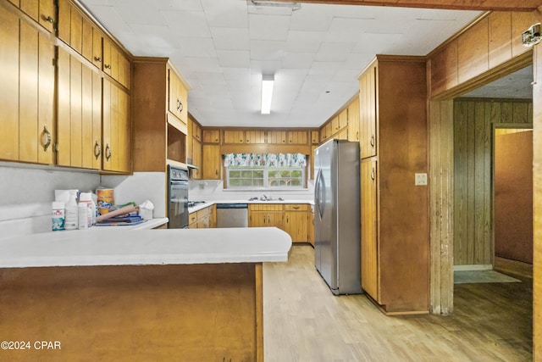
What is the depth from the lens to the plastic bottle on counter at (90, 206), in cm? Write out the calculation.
Edges: (88, 191), (89, 226)
True size across the view ≈ 25.5 cm
Size in the image = √((89 − 88)² + (226 − 191)²) = 35 px
Focal length ≈ 280 px
Depth = focal length × true size / size in the image = 280 × 25.5 / 35 = 204.0 cm
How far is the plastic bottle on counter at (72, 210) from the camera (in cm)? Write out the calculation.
Edges: (71, 191), (71, 229)
True size across the view ≈ 26.6 cm
Size in the image = 229 − 191 = 38 px
Depth = focal length × true size / size in the image = 280 × 26.6 / 38 = 196.0 cm
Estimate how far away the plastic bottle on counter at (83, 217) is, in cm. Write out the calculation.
Edges: (82, 202), (83, 228)
True size across the view ≈ 19.0 cm
Size in the image = √((83 − 82)² + (228 − 202)²) = 26 px
Depth = focal length × true size / size in the image = 280 × 19.0 / 26 = 204.6 cm
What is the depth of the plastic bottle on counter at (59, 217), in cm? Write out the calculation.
Edges: (57, 201), (57, 230)
True size across the view ≈ 19.8 cm
Size in the image = 230 − 201 = 29 px
Depth = focal length × true size / size in the image = 280 × 19.8 / 29 = 191.2 cm
